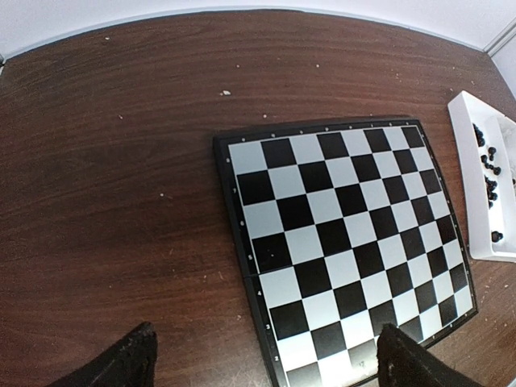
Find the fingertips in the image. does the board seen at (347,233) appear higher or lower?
higher
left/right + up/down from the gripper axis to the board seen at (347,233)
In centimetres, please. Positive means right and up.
[7.8, -5.0]
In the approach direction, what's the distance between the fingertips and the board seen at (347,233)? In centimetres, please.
16.2
